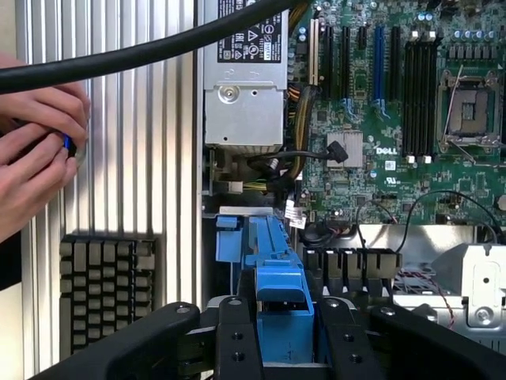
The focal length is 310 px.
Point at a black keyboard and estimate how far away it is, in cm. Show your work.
Location: (107, 284)
Opposite edges: (60, 296), (152, 296)
Size in the image = 152 − 60 = 92 px
Physical size ≈ 12.1 cm
Distance = focal length × physical size ÷ size in the image = 310 × 12.1 ÷ 92 = 40.8 cm
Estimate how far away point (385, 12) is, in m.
0.386
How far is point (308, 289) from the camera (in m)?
0.122
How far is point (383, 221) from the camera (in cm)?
40.0
